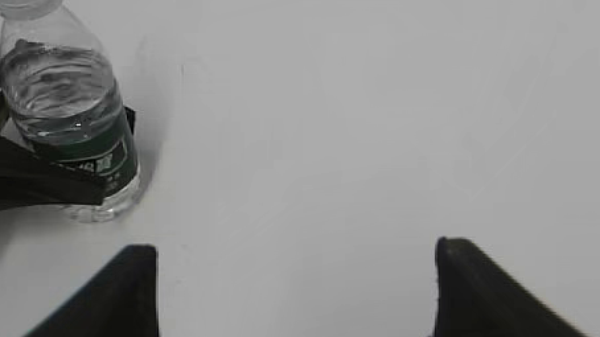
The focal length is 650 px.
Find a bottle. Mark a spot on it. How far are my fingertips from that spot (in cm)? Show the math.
Where the fingertips would meet: pixel (299, 292), depth ~ 12.1 cm
Bottle: pixel (57, 78), depth ~ 33.5 cm
Ahead = object depth - fingertip depth = 33.5 - 12.1 = 21.4 cm
Right of the fingertips ~ -12.6 cm
Down from the fingertips ~ -6.6 cm
Distance = sqrt(ahead**2 + right**2 + down**2) = sqrt(21.4**2 + (-12.6)**2 + (-6.6)**2) = 25.7 cm
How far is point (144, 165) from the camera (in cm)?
44.9
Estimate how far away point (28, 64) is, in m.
0.325
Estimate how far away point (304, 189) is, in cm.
43.5
